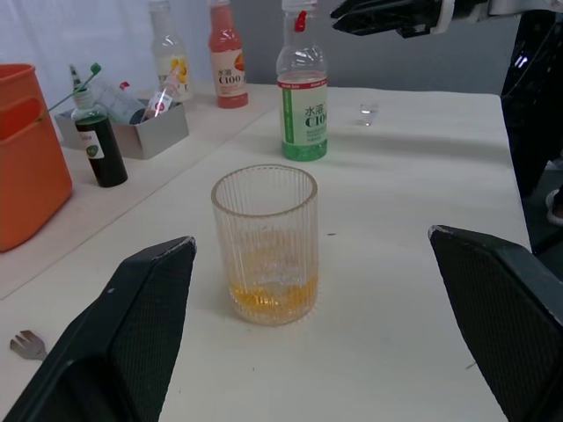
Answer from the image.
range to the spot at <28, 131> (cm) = 34.7
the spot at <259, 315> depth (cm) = 24.6
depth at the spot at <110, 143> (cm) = 42.0
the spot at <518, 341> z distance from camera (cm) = 6.5
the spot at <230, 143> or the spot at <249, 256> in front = spot at <249, 256>
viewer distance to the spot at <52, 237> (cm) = 35.8
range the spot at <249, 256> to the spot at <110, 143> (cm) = 29.6
